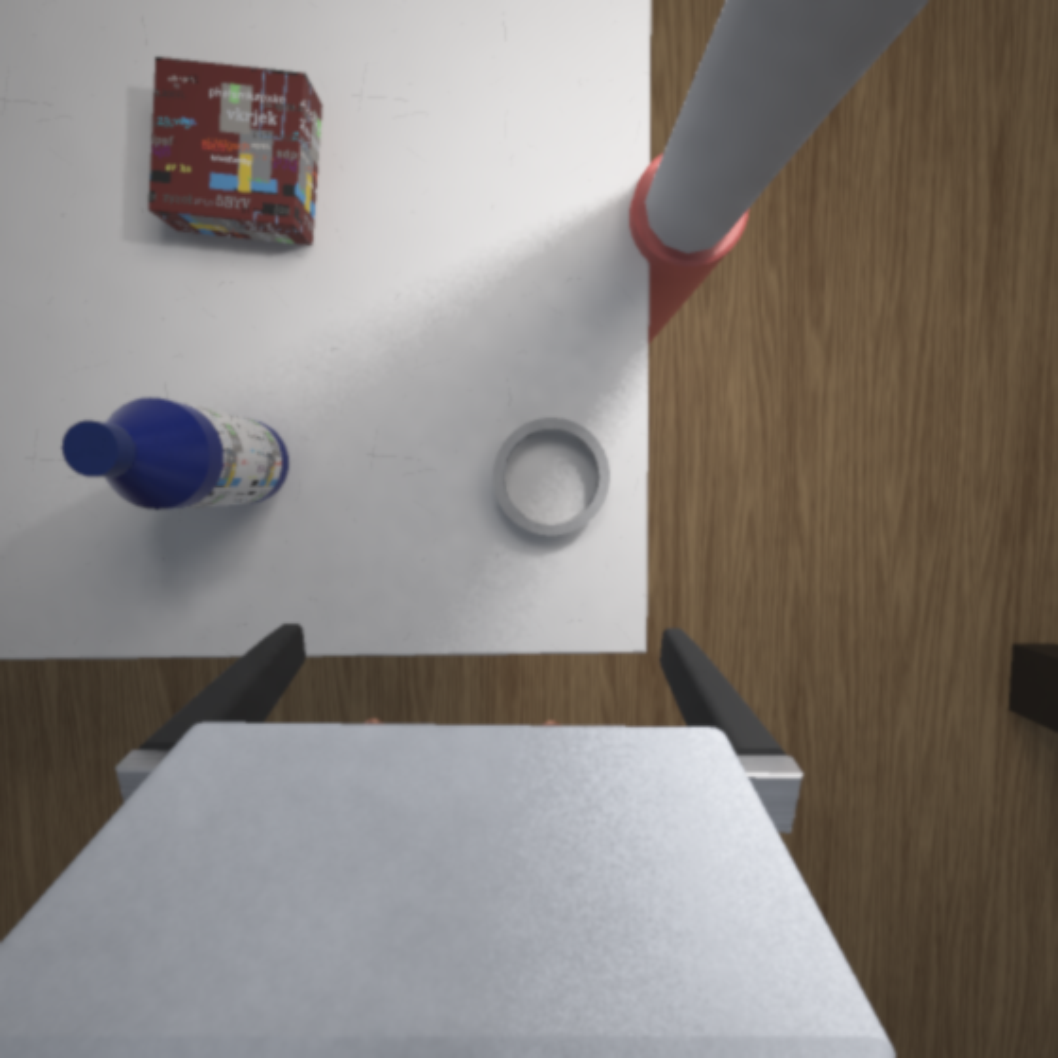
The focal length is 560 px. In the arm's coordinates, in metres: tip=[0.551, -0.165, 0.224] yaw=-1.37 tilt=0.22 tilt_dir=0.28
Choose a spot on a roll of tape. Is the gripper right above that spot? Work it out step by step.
Roll of tape: pixel (599, 475)
Going straight down, the gripper lands at: (512, 542)
Error right in the picture ≈ 0.069 m
Error up in the picture ≈ 0.057 m
Picture right, in the arm's axes = (cos(yaw), sin(yaw)) = (cos(-1.37), sin(-1.37)) = (0.199, -0.980)
Picture up, in the arm's axes = (-sin(yaw), cos(yaw)) = (0.980, 0.199)
Move = error right × picture right + error up × picture up = 0.069 × (0.199, -0.980) + 0.057 × (0.980, 0.199) = (0.070, -0.056) m
Target = tip + move = (0.551, -0.165) + (0.070, -0.056) = (0.621, -0.221) m
Distance to move = √(0.070² + (-0.056)²) = 0.090 m
Lined up (within 0.02 m)? 0.090 ≥ 0.02, so no
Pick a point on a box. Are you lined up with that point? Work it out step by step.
Box: pixel (235, 150)
Going straight down, the gripper lands at: (512, 542)
Error right in the picture ≈ -0.207 m
Error up in the picture ≈ 0.289 m
Picture right, in the arm's axes = (cos(yaw), sin(yaw)) = (cos(-1.37), sin(-1.37)) = (0.199, -0.980)
Picture up, in the arm's axes = (-sin(yaw), cos(yaw)) = (0.980, 0.199)
Move = error right × picture right + error up × picture up = -0.207 × (0.199, -0.980) + 0.289 × (0.980, 0.199) = (0.242, 0.260) m
Target = tip + move = (0.551, -0.165) + (0.242, 0.260) = (0.793, 0.095) m
Distance to move = √(0.242² + 0.260²) = 0.355 m
Lined up (within 0.02 m)? 0.355 ≥ 0.02, so no
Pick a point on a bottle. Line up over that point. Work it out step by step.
Bottle: pixel (178, 456)
Going straight down, the gripper lands at: (512, 542)
Error right in the picture ≈ -0.196 m
Error up in the picture ≈ 0.062 m
Picture right, in the arm's axes = (cos(yaw), sin(yaw)) = (cos(-1.37), sin(-1.37)) = (0.199, -0.980)
Picture up, in the arm's axes = (-sin(yaw), cos(yaw)) = (0.980, 0.199)
Move = error right × picture right + error up × picture up = -0.196 × (0.199, -0.980) + 0.062 × (0.980, 0.199) = (0.022, 0.204) m
Target = tip + move = (0.551, -0.165) + (0.022, 0.204) = (0.573, 0.039) m
Distance to move = √(0.022² + 0.204²) = 0.205 m
Lined up to begin with (within 0.02 m)? 0.205 ≥ 0.02, so no
